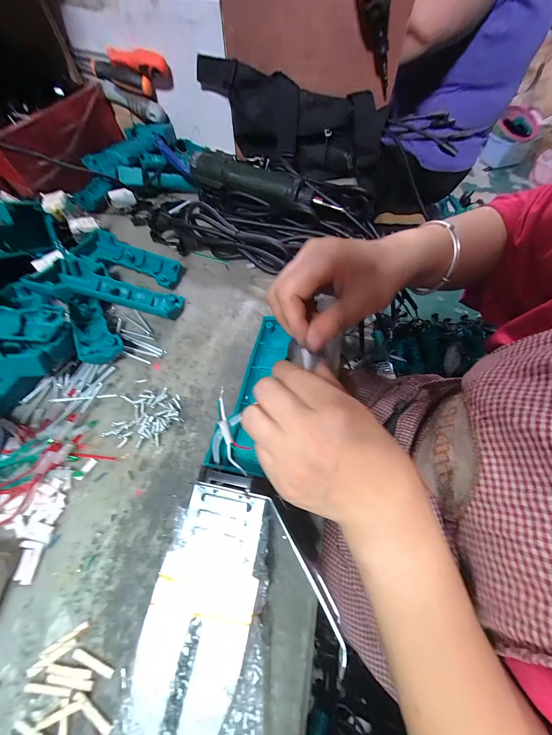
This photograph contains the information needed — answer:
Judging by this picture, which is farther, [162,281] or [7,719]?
[162,281]

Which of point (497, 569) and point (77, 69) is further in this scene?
point (77, 69)

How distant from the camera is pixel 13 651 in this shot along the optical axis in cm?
17.4

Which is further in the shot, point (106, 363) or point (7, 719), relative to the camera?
point (106, 363)

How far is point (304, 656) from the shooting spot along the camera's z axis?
17.1 cm

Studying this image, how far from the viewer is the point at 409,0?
353 millimetres

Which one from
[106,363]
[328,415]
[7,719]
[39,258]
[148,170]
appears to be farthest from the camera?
[148,170]

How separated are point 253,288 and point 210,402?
6.68 inches

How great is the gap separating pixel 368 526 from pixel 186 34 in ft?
2.407

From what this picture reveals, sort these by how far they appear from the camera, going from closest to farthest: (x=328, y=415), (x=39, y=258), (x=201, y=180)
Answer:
(x=328, y=415)
(x=39, y=258)
(x=201, y=180)

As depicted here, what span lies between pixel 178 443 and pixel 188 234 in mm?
294

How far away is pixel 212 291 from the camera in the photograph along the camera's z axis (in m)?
0.344

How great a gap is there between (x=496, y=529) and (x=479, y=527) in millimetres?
11

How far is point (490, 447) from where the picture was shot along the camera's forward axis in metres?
0.174

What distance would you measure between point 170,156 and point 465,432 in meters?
0.542

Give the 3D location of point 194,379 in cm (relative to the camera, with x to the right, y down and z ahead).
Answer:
(-9.0, 1.3, 27.8)

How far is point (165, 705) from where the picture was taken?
146 mm

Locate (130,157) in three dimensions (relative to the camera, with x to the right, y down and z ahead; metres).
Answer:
(-0.244, -0.351, 0.421)

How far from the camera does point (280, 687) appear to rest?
16.3 centimetres

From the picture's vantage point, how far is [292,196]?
1.199ft

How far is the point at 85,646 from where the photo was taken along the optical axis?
17.4 centimetres

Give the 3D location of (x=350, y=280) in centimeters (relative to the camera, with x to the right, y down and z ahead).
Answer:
(5.2, -6.1, 17.6)

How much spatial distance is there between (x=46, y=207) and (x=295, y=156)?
39.9 cm
